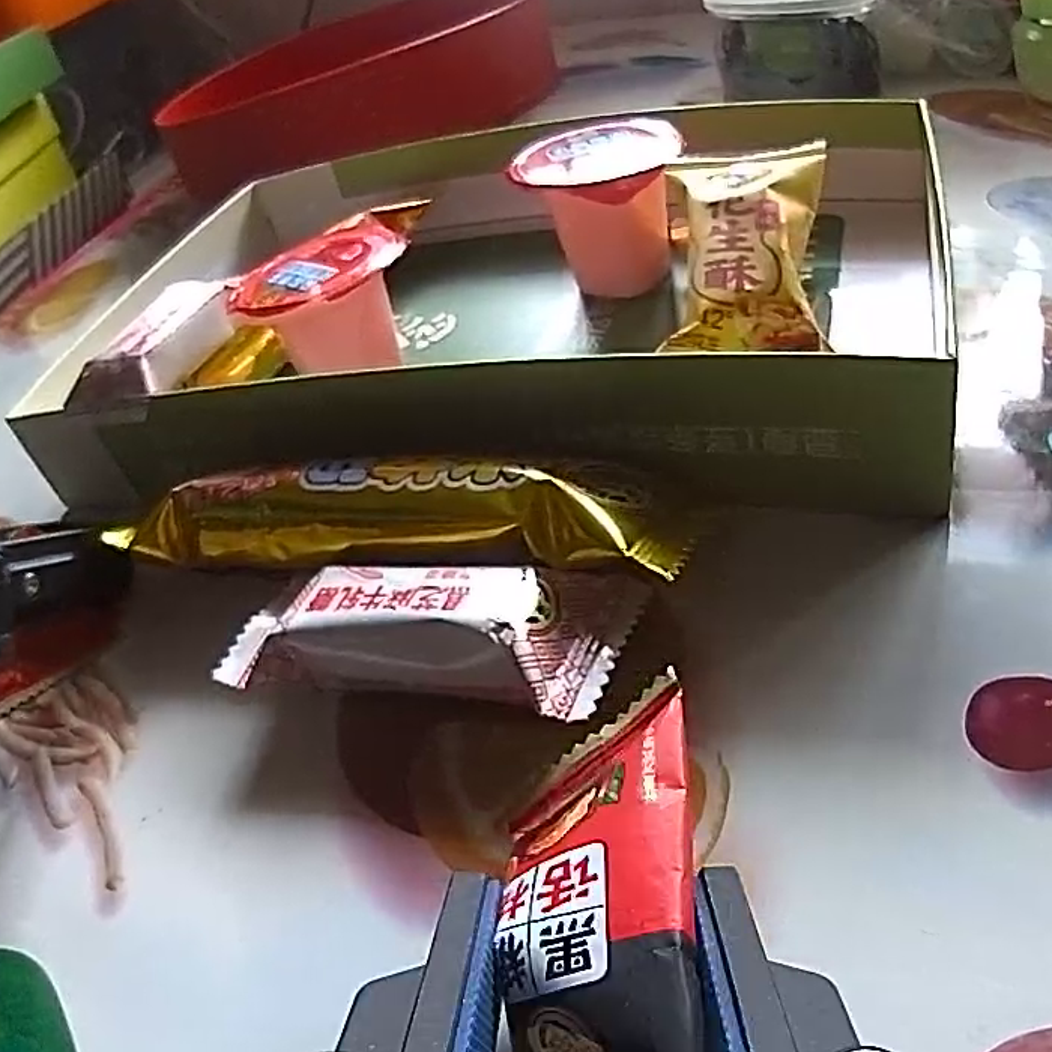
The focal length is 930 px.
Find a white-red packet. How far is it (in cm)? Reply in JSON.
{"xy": [516, 634], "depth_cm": 15.0}
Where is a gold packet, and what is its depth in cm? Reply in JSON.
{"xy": [374, 507], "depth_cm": 17.3}
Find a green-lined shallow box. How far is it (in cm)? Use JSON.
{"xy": [516, 364], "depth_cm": 16.5}
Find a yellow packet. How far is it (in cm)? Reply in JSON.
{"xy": [750, 208], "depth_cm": 17.7}
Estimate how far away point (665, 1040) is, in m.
0.092
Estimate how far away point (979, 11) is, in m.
0.316
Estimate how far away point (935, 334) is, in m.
0.201
